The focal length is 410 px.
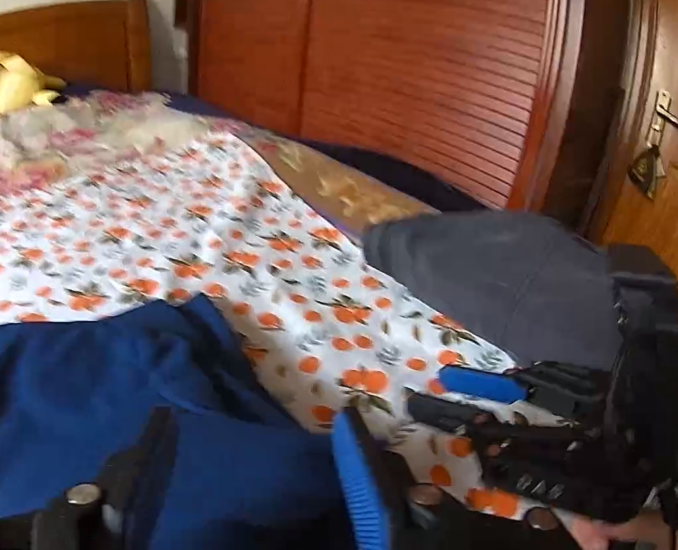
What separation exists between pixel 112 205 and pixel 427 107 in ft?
2.01

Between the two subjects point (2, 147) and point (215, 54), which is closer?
point (2, 147)

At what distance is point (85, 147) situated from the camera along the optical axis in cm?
83.2

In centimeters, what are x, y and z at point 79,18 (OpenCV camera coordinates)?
(-97.1, -111.2, 116.6)

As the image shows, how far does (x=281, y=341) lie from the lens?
391 millimetres

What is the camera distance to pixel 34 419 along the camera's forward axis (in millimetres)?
208

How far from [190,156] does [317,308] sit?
50.4cm

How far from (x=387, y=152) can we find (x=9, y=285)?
0.76 m

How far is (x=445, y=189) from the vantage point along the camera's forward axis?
685 mm

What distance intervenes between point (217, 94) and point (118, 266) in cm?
110.1

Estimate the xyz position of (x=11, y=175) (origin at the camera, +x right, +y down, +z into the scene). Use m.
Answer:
(-0.705, -0.252, 0.666)

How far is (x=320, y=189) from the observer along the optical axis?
663 mm

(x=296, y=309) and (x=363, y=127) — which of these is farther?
(x=363, y=127)

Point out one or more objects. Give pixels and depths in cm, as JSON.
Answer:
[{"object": "wooden wardrobe", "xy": [398, 35], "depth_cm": 73.5}, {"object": "dark blue garment", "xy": [108, 403], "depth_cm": 23.8}]

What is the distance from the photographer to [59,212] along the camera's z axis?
543 mm

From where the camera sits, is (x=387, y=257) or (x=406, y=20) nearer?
(x=387, y=257)

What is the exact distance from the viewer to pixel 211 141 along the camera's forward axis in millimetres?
794

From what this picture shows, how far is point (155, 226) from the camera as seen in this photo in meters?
0.54
